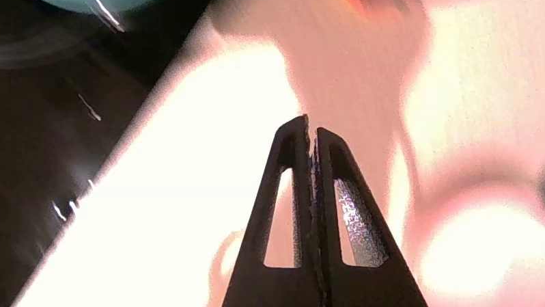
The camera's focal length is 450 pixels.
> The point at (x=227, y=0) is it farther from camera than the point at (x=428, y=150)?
No
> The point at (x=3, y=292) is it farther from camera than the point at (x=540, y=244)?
No
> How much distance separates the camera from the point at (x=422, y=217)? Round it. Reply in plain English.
Seen from the camera, the point at (x=422, y=217) lies at a depth of 37 centimetres.
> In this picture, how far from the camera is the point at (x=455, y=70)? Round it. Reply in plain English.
Looking through the camera, the point at (x=455, y=70) is about 35 centimetres away.
